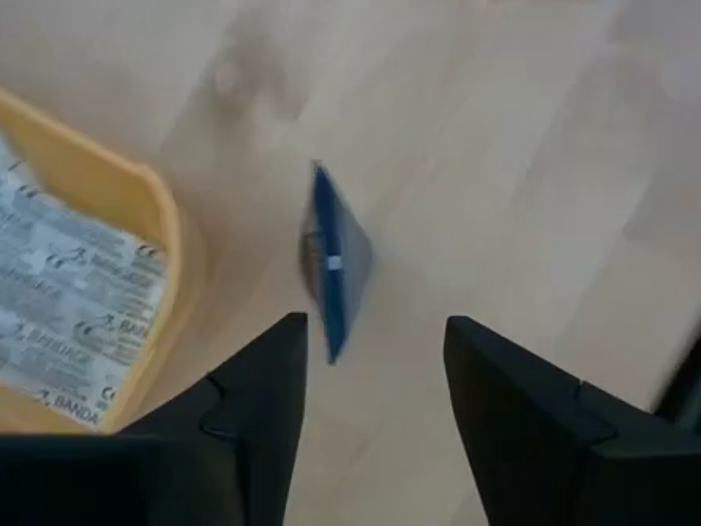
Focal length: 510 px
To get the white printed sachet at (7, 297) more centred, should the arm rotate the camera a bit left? yes
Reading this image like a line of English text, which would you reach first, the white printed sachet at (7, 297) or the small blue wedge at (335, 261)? the white printed sachet
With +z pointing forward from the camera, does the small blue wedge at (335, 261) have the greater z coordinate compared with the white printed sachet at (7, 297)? no
